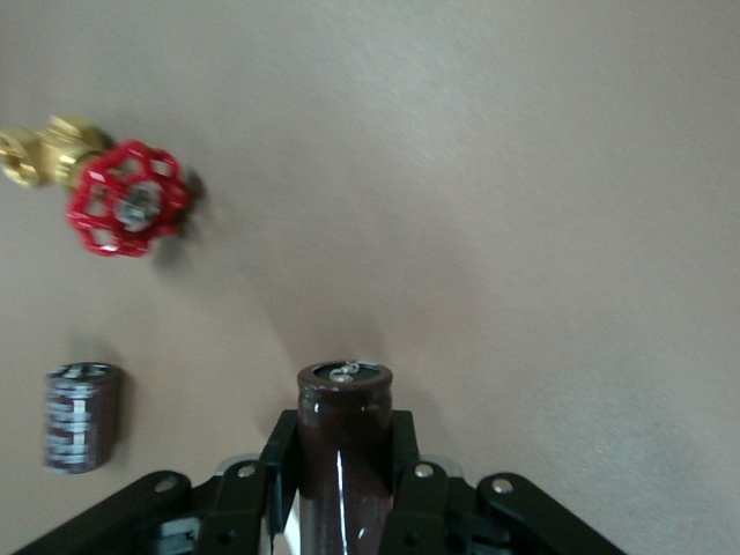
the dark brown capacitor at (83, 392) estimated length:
5.2 cm
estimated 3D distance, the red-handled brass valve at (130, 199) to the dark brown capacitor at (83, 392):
9.8 cm
